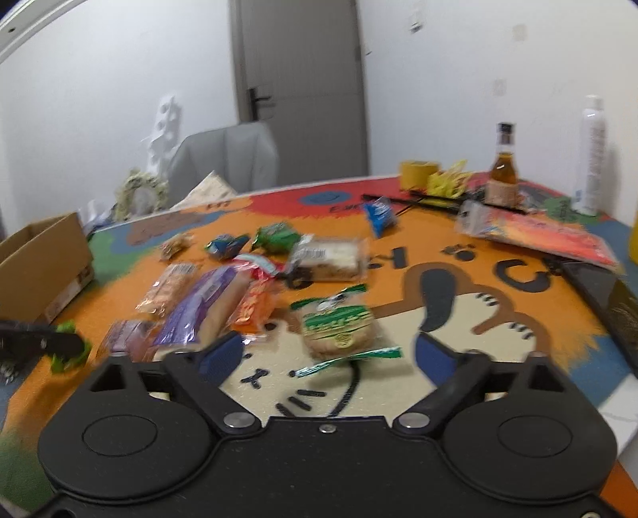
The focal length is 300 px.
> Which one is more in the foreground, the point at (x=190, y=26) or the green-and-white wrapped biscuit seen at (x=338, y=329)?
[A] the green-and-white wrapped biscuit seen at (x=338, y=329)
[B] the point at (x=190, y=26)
[A] the green-and-white wrapped biscuit seen at (x=338, y=329)
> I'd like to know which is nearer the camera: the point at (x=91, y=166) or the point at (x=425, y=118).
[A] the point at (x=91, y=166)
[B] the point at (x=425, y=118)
[B] the point at (x=425, y=118)
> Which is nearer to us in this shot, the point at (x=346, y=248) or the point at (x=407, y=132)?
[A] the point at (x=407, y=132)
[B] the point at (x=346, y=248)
[B] the point at (x=346, y=248)
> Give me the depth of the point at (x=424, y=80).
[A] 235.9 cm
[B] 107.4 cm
[B] 107.4 cm
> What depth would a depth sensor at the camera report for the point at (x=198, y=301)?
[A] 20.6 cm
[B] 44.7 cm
[A] 20.6 cm
